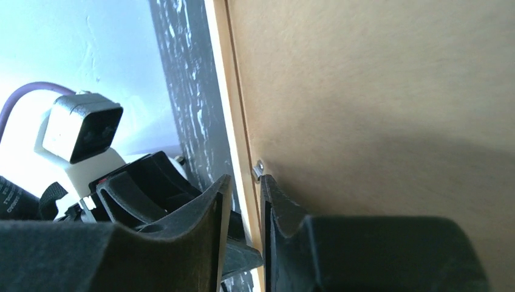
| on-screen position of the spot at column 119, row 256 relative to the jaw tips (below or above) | below |
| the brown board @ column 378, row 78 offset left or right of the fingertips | right 4.1 cm |
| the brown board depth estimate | 7.4 cm |
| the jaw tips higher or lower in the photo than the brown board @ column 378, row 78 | lower |
